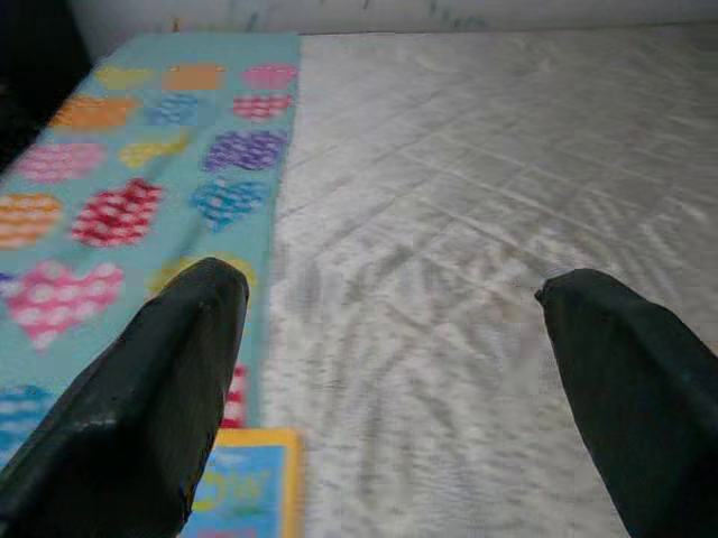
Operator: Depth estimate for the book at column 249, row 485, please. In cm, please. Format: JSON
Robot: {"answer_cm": 38}
